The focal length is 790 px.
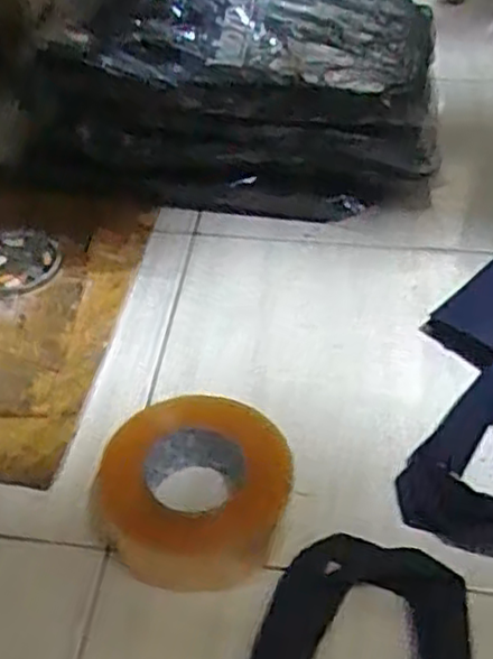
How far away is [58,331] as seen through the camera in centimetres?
75.6

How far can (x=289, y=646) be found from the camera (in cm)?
54.1

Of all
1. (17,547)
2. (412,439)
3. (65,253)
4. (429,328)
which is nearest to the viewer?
(17,547)

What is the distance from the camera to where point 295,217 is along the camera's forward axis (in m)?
0.899

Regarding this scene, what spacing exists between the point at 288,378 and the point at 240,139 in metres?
0.284

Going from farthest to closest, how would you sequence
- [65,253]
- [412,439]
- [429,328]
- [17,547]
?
[65,253], [429,328], [412,439], [17,547]

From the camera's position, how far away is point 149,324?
2.653ft

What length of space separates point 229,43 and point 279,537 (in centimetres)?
56.6

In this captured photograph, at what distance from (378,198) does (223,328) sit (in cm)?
24.5

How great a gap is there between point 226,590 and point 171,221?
1.502 feet

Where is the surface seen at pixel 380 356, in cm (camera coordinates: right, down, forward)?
(12.6, 2.6, 74.6)

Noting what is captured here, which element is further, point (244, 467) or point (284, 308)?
point (284, 308)

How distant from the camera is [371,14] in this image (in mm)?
953

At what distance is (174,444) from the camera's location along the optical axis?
0.615m

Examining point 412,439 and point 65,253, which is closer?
point 412,439

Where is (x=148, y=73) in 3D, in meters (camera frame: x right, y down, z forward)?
(-0.104, -0.271, 0.836)

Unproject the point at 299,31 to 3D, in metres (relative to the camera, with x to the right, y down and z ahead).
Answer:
(0.059, -0.332, 0.889)

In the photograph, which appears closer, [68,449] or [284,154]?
[68,449]

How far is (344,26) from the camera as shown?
92.3cm

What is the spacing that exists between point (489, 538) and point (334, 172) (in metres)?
0.443

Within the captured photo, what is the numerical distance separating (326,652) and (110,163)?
1.874ft

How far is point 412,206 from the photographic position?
0.893 m

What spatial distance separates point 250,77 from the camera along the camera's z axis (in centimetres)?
84.3
